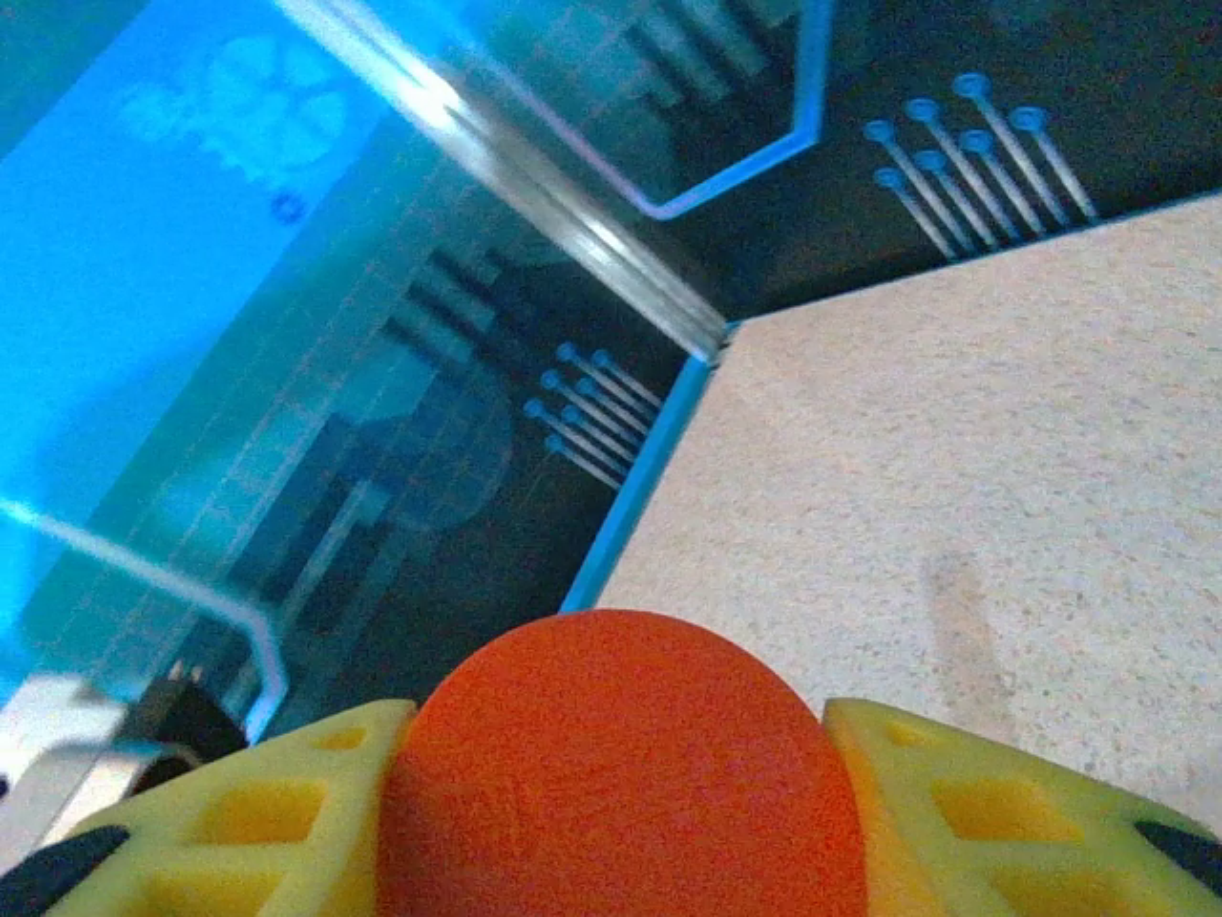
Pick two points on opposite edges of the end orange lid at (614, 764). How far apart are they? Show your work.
Real span ≈ 4.7 cm
Edge pixels: (392, 764), (842, 764)
Span in the image = 842 - 392 = 450 px
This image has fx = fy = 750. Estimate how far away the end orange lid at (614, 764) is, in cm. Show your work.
Distance from the camera = focal length · real span / span in the image = 750 · 4.7 / 450 = 7.8 cm
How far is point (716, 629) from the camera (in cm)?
57.3
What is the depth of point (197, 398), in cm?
63.1
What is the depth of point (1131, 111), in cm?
44.6
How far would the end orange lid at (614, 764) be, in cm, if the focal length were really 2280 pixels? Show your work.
Distance from the camera = focal length · real span / span in the image = 2280 · 4.7 / 450 = 23.8 cm
